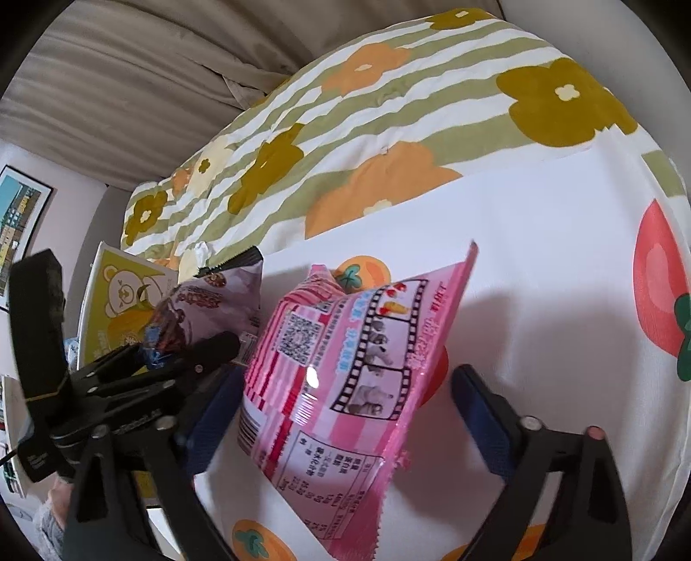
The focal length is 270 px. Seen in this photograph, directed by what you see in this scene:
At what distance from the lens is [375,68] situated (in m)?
0.497

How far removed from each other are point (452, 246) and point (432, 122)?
37.3 cm

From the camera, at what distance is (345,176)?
436 mm

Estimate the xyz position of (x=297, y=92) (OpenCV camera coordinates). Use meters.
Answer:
(-0.151, -0.635, 0.646)

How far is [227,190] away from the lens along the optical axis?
68.6cm

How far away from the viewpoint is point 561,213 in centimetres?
9.4

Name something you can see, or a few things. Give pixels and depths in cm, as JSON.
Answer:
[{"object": "white cloth", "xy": [539, 241], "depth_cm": 10.0}, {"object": "pink striped packet", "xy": [345, 367], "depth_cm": 7.2}]

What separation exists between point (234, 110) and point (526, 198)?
1.281m

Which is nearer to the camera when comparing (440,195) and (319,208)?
(440,195)

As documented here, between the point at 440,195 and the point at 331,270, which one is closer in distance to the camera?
the point at 440,195

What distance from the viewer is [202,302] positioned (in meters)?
0.137

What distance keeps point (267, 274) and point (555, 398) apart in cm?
19.9

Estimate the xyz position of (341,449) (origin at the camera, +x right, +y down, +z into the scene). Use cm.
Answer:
(-0.1, 4.5, 6.7)

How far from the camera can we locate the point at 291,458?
0.070 meters

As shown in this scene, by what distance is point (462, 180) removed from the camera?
0.424 feet

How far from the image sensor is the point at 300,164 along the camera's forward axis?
0.519 metres

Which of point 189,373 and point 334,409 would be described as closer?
point 334,409

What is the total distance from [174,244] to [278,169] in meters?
0.546
